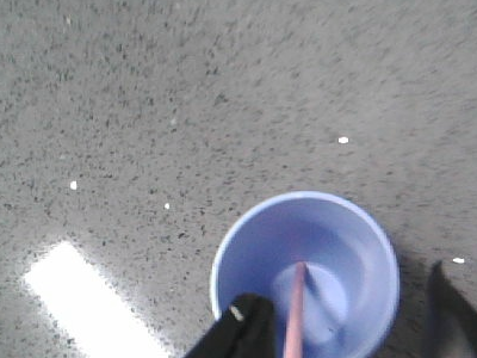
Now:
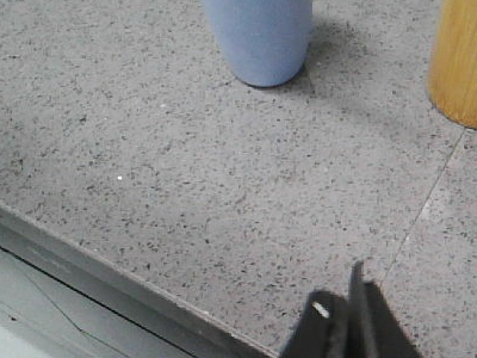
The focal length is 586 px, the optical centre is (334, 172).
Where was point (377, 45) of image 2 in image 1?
hidden
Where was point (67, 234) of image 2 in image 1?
out of view
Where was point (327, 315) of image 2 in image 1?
on the gripper
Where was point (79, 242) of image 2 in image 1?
out of view
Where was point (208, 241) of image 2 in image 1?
out of view
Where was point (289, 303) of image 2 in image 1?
out of view
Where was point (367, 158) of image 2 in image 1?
out of view
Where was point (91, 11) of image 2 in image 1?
[113, 150]
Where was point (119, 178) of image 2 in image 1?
out of view
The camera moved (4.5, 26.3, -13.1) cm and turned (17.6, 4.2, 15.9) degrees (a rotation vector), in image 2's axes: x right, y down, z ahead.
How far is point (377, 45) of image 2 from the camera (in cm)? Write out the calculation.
Same point in image 1: hidden, so can't triangulate
Depth ≈ 44.4 cm
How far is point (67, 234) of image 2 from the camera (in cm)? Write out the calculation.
Same point in image 1: out of view, so can't triangulate
Depth ≈ 34.8 cm
